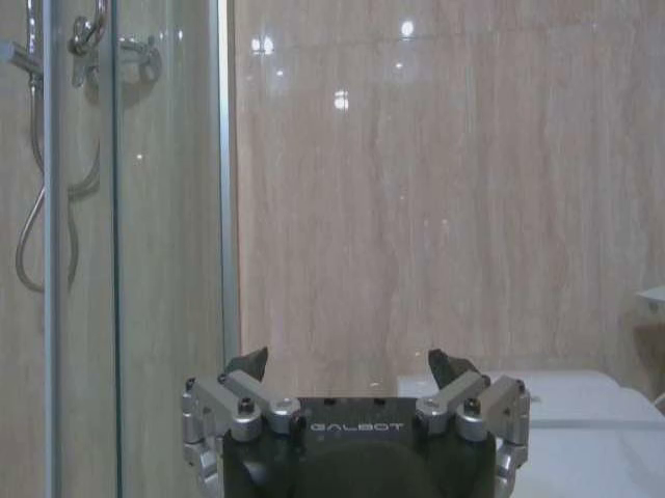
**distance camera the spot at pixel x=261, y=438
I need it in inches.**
5.2 inches.

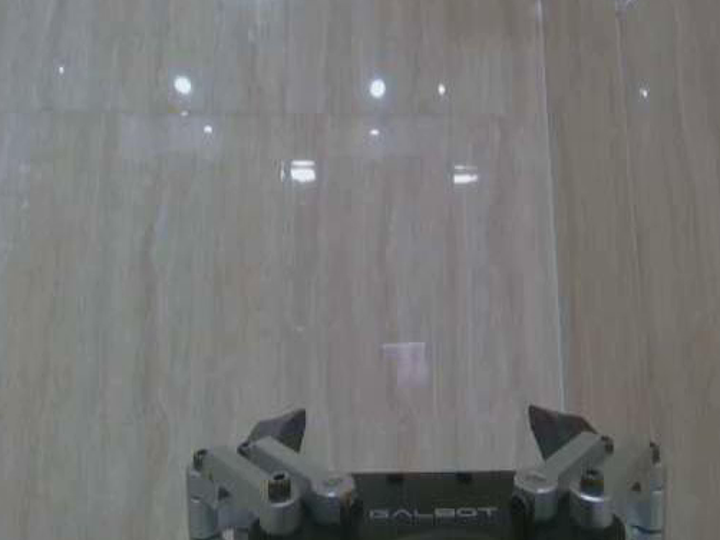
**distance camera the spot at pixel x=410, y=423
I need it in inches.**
30.1 inches.

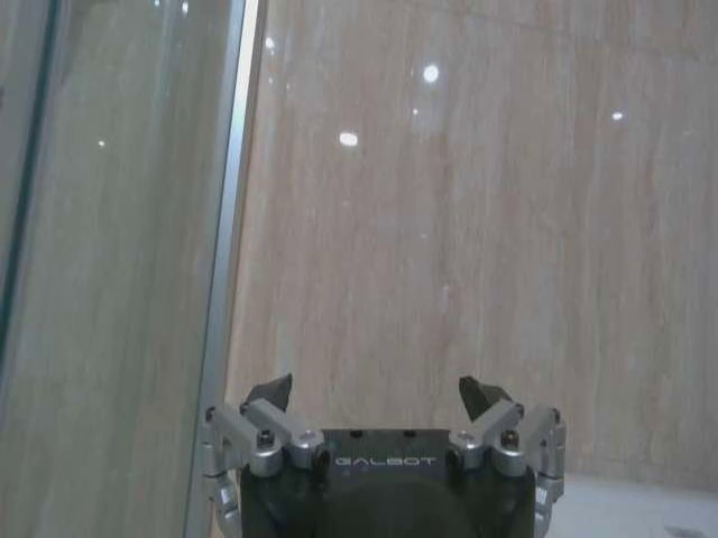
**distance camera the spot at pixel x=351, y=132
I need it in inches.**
26.0 inches.

